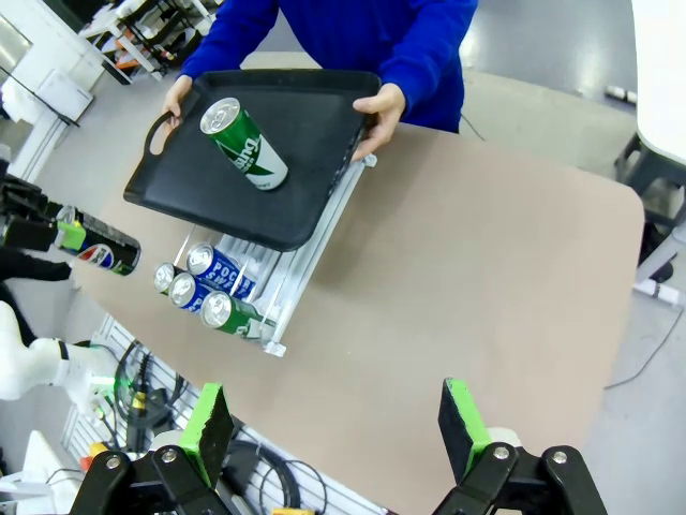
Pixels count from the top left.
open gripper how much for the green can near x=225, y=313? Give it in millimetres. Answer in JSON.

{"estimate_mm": 48}

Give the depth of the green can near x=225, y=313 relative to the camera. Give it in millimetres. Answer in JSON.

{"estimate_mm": 503}

